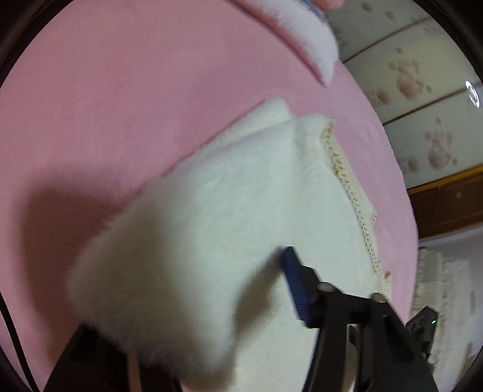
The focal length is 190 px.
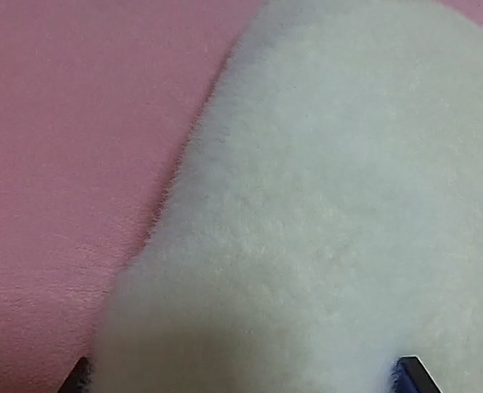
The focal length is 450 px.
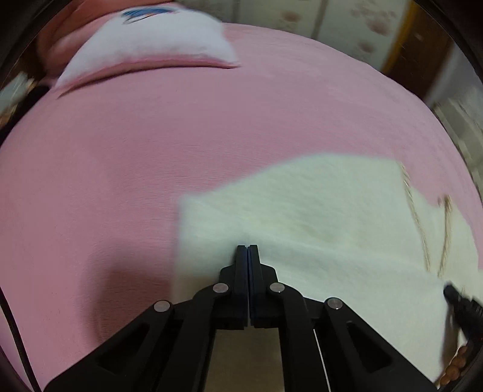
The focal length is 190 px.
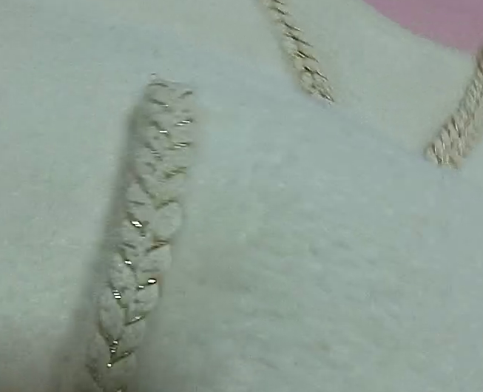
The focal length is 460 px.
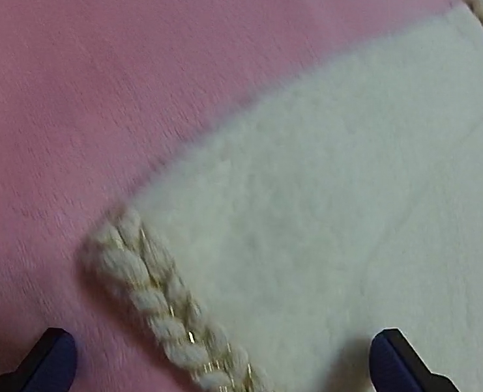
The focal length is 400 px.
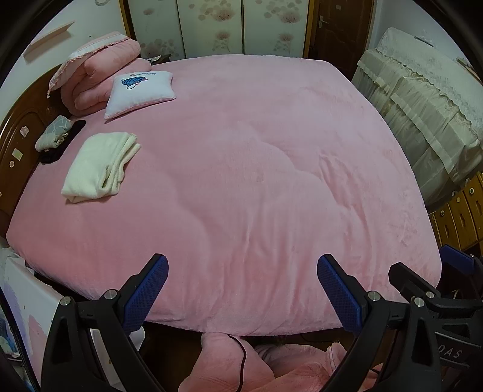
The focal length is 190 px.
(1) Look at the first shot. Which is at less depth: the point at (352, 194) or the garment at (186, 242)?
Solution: The garment at (186, 242).
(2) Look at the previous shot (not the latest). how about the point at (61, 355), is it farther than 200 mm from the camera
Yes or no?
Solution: No.
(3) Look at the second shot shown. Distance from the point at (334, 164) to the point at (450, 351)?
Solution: Around 62 mm.
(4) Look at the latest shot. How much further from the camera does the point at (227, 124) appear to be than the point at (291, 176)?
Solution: Around 117 mm.
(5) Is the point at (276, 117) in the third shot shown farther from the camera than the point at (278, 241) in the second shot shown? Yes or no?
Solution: Yes.
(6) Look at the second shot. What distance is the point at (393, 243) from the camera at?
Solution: Around 117 mm.
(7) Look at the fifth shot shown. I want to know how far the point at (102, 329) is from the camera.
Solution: Around 108 mm.
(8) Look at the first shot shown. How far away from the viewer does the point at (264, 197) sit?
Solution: Around 134 mm.
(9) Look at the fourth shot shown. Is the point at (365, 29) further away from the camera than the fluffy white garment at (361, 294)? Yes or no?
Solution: Yes.
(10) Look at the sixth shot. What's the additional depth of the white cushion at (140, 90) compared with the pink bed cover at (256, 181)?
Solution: Around 165 mm.
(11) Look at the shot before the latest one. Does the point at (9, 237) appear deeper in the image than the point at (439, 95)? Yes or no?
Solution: No.
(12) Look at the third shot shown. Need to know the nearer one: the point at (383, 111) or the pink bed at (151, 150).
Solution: The pink bed at (151, 150).
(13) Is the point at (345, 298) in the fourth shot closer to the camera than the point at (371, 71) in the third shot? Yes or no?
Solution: Yes.
